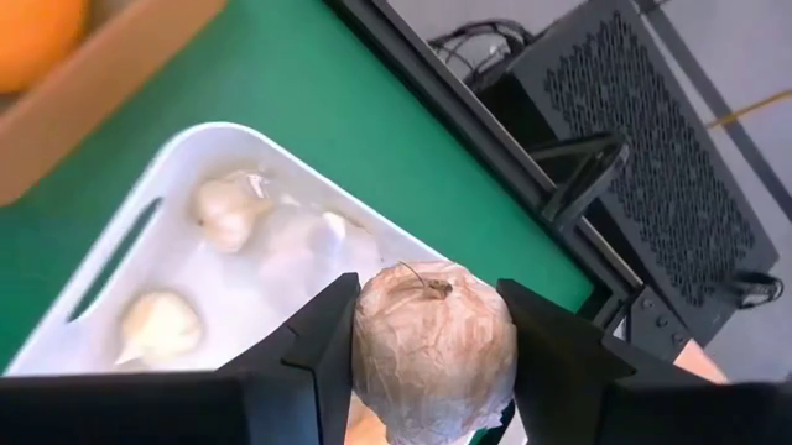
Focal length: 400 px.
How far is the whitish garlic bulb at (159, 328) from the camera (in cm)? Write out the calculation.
Real size ≈ 3.3 cm
Edge pixels: (159, 363), (161, 292)
Size in the image = √((161 - 159)² + (363 - 292)²) = 71 px
Distance from the camera = focal length · real size / size in the image = 400 · 3.3 / 71 = 18.6 cm
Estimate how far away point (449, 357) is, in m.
0.08
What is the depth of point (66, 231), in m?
0.20
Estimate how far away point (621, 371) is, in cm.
6.2
